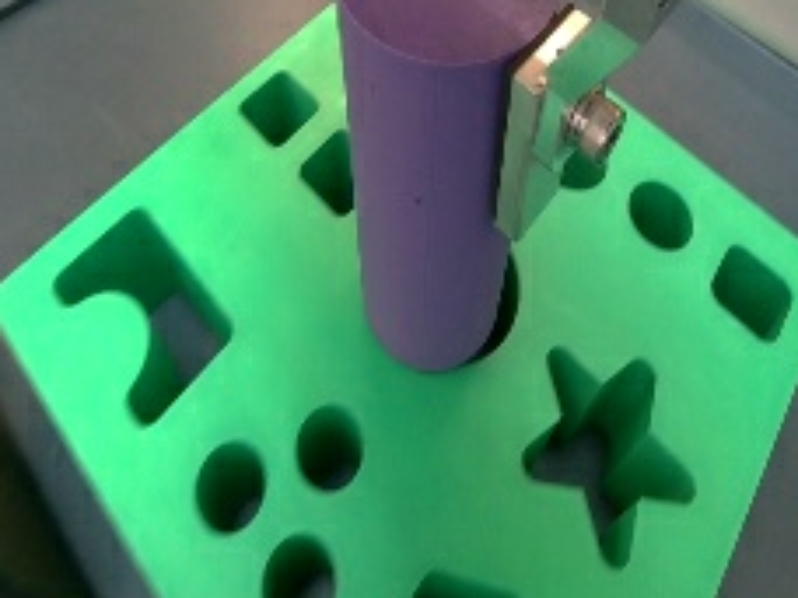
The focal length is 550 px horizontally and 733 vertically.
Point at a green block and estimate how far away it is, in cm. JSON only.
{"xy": [201, 344], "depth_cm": 24.0}
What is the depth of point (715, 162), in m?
0.301
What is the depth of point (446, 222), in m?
0.134
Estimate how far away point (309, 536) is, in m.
0.164
